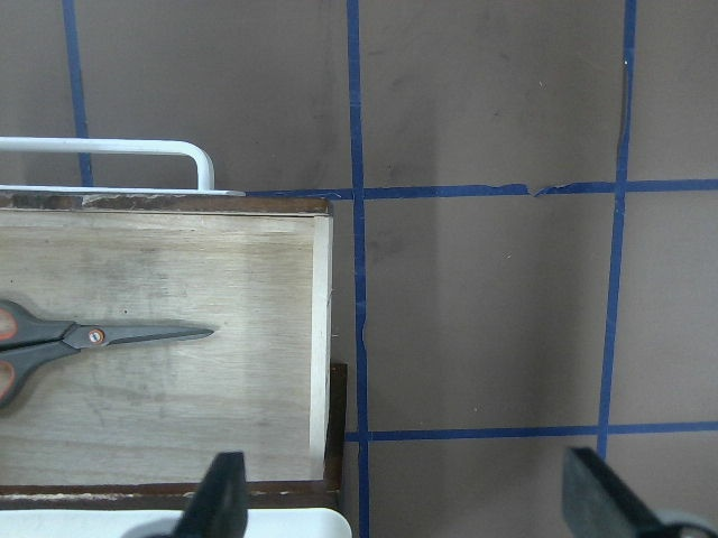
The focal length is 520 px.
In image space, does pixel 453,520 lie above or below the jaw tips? below
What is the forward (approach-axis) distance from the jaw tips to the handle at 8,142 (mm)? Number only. 164
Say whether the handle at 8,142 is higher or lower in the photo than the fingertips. higher
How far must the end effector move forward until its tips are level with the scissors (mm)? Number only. 187
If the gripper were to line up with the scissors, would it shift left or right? left
